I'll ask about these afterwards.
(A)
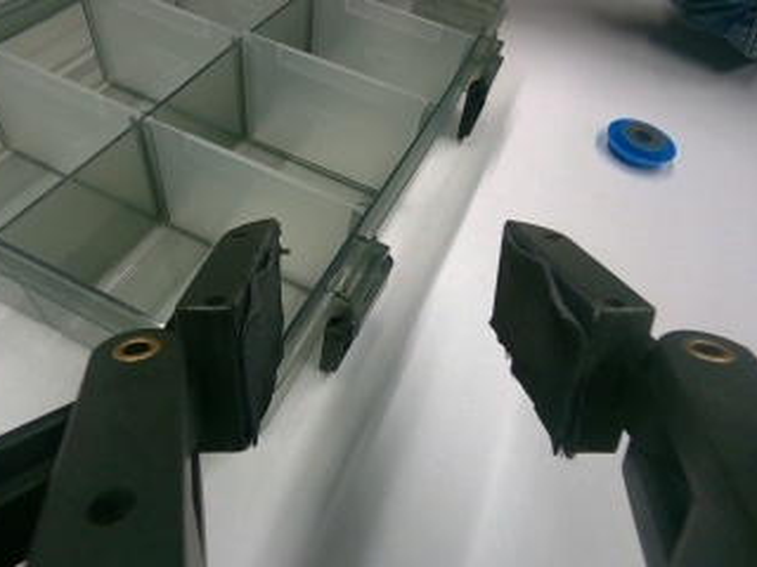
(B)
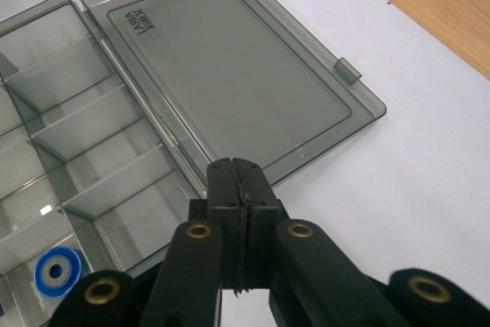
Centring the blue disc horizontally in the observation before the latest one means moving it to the left.
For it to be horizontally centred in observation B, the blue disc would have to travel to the right.
